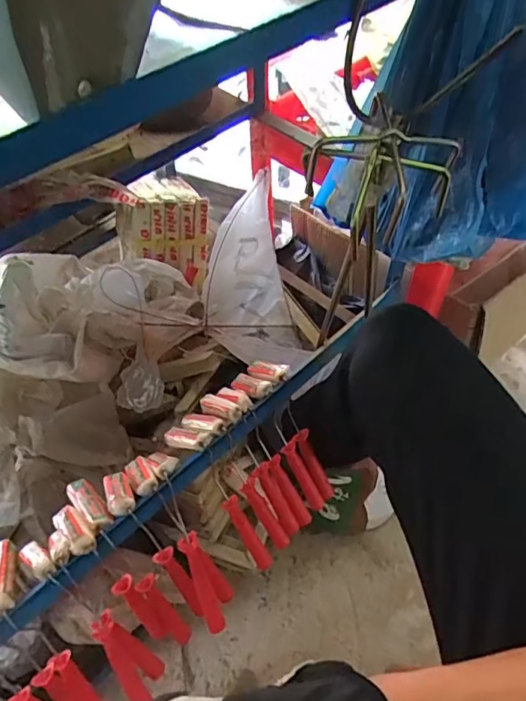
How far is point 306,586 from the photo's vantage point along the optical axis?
0.950 m

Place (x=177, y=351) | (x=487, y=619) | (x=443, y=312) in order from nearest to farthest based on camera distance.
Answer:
(x=487, y=619) → (x=443, y=312) → (x=177, y=351)

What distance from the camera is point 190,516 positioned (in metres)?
0.914

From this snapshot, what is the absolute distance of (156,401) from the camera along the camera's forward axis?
32.51 inches

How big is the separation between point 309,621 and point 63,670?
0.461 m

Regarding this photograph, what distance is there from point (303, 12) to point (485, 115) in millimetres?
174

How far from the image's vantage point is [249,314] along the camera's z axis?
35.80 inches

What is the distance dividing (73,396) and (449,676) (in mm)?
638

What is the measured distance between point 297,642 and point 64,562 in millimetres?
516

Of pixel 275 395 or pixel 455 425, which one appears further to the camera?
pixel 275 395

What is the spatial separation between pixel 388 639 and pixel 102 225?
0.973 m

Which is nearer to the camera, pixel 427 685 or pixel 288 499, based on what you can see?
pixel 427 685

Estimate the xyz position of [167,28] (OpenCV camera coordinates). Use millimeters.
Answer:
(-81, -274, 444)

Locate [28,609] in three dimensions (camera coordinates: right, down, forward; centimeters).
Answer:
(-23.6, 26.1, 52.5)

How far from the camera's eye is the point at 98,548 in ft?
1.831

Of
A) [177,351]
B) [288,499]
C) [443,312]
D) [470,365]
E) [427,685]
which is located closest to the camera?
[427,685]

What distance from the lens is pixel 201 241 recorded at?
1.010m

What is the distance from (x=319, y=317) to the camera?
3.182 feet

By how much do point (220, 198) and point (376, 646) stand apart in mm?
949

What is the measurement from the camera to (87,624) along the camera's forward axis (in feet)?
2.383

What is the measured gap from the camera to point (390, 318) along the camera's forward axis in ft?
1.575

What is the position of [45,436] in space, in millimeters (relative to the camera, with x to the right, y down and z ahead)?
(-305, 120, 730)
